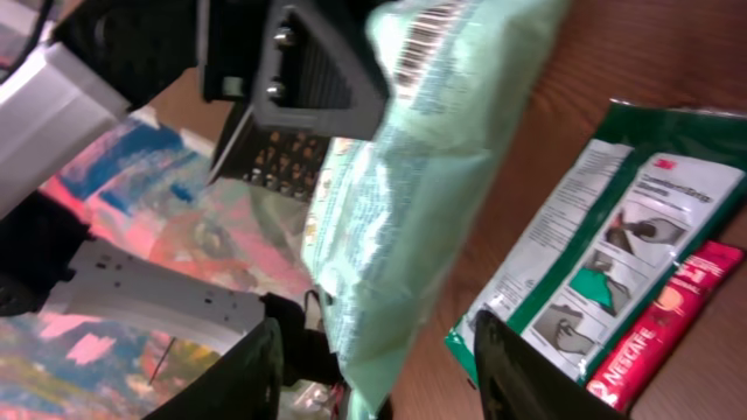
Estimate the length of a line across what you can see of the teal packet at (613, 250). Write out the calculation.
Physical size ≈ 12.6 cm
Edges: (545, 202), (662, 286)
Size in the image = √((662 − 545)² + (286 − 202)²) = 144 px
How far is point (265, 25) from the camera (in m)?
0.16
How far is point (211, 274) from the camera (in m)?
1.10
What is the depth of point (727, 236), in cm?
26.1
